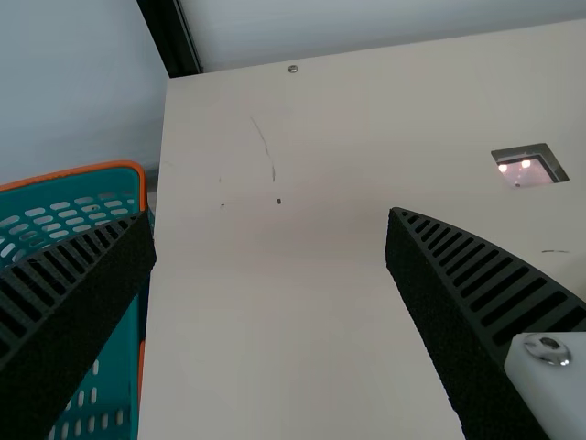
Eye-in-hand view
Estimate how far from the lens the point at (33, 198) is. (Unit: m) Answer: ~0.474 meters
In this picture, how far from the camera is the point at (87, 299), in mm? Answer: ~88 millimeters
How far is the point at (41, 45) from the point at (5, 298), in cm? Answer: ~51.6 centimeters
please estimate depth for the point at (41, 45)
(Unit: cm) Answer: ~45.4 centimeters
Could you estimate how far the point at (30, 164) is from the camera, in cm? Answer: ~62.2 centimeters
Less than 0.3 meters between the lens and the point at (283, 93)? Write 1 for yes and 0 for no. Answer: 0
